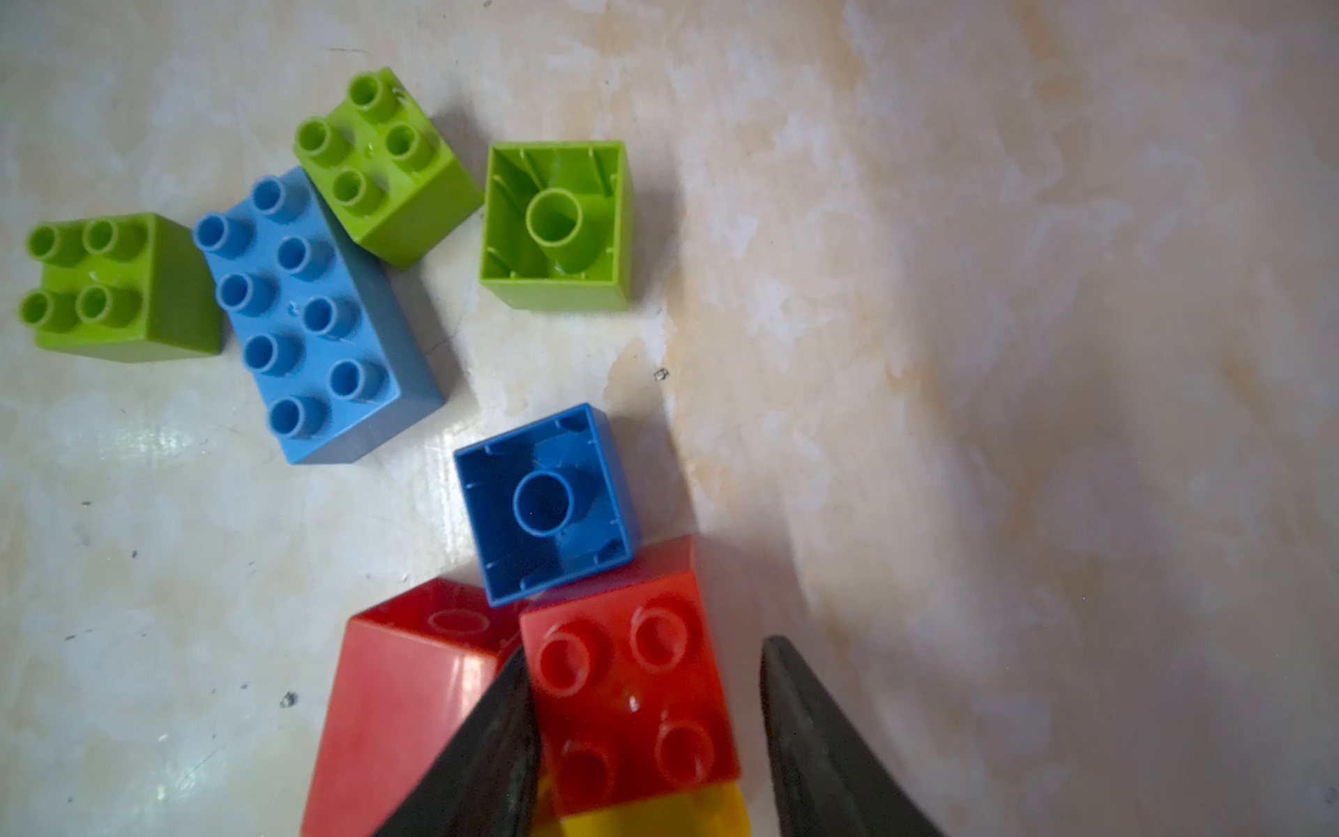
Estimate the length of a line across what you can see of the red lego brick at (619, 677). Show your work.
Real size: about 3.1 cm
Edge pixels: (534, 695), (714, 658)
Apparent size = sqrt((714 - 534)^2 + (695 - 658)^2) = 184 px
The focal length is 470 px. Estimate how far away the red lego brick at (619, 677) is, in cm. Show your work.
Depth = focal length * real size / apparent size = 470 * 3.1 / 184 = 7.9 cm
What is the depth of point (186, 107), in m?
0.146
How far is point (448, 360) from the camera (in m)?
0.128
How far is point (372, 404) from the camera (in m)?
0.109
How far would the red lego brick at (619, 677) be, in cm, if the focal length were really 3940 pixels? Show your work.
Depth = focal length * real size / apparent size = 3940 * 3.1 / 184 = 66.4 cm
